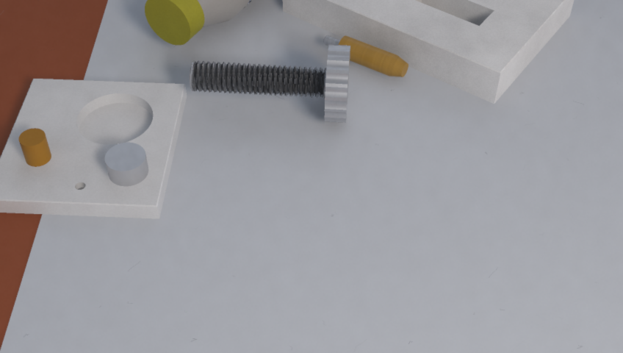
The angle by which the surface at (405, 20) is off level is 0 deg.
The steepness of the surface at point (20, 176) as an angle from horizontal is 0 deg.
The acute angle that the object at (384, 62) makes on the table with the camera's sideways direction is 32 deg.
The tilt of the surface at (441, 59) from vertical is 0 deg.
